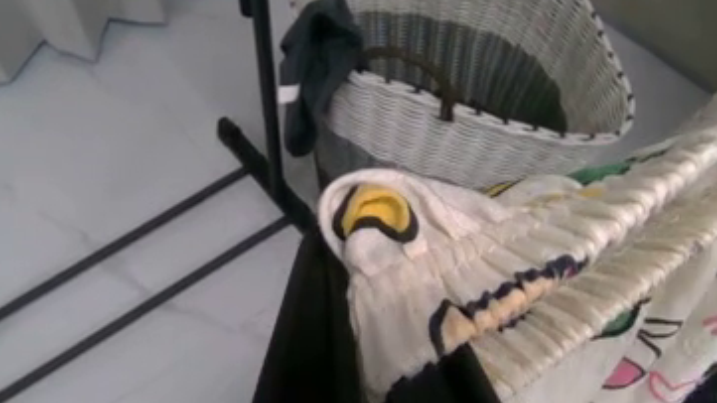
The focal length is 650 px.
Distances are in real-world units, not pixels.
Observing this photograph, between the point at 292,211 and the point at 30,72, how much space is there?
68.7cm

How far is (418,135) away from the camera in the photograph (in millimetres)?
822

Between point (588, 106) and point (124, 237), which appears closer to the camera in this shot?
point (588, 106)

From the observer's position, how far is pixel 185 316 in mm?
1083

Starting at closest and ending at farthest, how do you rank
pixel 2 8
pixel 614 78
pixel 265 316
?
pixel 614 78, pixel 265 316, pixel 2 8

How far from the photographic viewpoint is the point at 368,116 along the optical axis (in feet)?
2.717

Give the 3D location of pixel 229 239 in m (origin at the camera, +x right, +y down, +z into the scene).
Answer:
(-0.241, 0.072, 1.175)

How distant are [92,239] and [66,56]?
1.594ft

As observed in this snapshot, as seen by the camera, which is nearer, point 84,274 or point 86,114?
point 84,274

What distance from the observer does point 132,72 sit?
1385 mm

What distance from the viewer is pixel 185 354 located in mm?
1044

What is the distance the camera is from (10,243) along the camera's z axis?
1139 millimetres

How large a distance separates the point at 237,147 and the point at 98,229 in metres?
0.310

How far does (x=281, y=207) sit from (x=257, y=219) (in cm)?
5.0

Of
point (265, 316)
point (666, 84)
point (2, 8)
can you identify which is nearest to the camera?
point (265, 316)

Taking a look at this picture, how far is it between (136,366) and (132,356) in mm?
19

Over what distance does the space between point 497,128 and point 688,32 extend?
0.857 meters

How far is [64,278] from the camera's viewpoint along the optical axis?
109.8 centimetres

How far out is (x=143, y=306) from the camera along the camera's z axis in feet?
3.552

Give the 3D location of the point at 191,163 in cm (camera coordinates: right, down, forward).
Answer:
(-33.4, -7.3, 126.6)

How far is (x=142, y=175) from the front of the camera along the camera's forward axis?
4.079 ft

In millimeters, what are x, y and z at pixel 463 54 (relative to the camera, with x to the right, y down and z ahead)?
(171, -240, 1106)

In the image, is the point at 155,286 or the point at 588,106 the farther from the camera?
the point at 155,286
